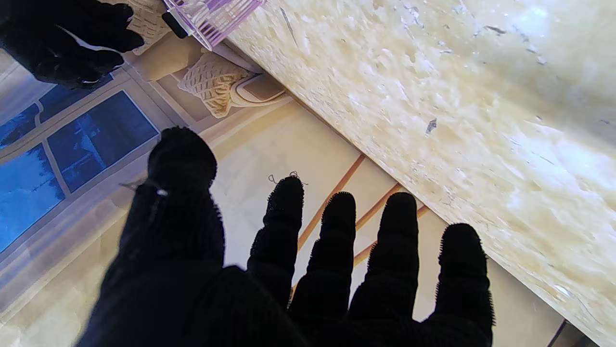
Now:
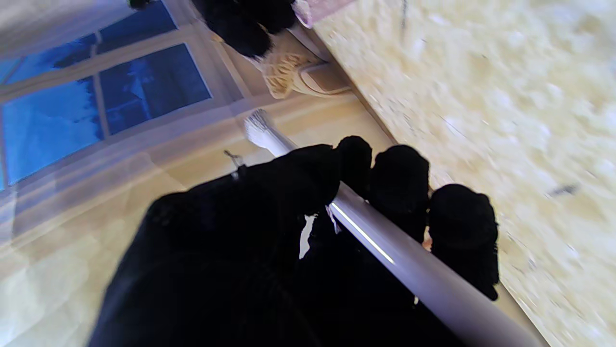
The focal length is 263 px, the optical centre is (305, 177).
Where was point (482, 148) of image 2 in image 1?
[378, 112]
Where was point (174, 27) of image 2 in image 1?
[110, 78]
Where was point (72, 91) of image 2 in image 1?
[25, 162]
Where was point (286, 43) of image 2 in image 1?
[218, 66]
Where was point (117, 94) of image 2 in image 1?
[69, 153]
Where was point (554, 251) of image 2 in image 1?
[453, 177]
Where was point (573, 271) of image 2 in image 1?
[470, 189]
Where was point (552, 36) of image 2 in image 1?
[367, 14]
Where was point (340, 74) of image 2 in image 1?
[272, 81]
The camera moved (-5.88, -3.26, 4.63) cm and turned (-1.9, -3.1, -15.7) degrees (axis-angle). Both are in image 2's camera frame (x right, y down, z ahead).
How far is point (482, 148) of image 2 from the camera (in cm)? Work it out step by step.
Same point in image 1: (378, 112)
Lens distortion: small
Without the rotation = (378, 112) rotated by (1.9, 3.1, 15.7) degrees = (411, 126)
Shift in x = 411 - 482 = -71 px
Pixels from centre = 411 - 305 = 106 px
Depth = (focal length * move right - pixels from centre * move ahead) / shift = (263 * (-5.88) - 106 * 4.63) / (-71) = (-1546.44 - 490.78) / (-71) = -2037.22 / (-71) = 28.7 cm
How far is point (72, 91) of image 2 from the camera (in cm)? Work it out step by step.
Same point in image 1: (25, 162)
Lens distortion: small
Without the rotation = (25, 162) rotated by (1.9, 3.1, 15.7) degrees = (67, 84)
Shift in y = 84 - 91 = -7 px, too small to triangulate
Depth by eye ~ 62.2 cm
